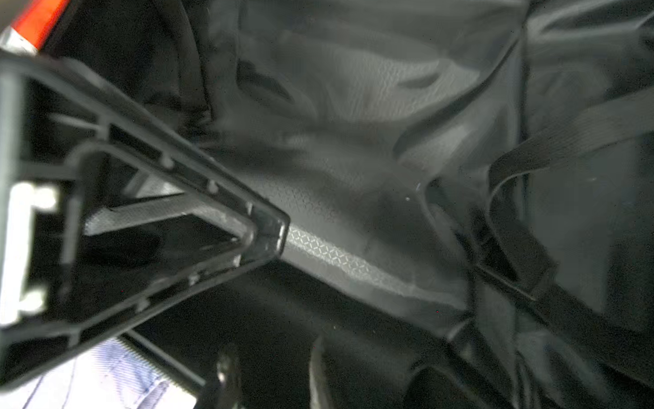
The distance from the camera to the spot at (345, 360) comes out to 20.2 cm.
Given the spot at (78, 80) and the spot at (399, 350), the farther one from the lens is the spot at (399, 350).
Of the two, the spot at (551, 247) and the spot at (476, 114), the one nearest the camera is the spot at (551, 247).
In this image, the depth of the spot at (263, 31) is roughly 24.7 cm.
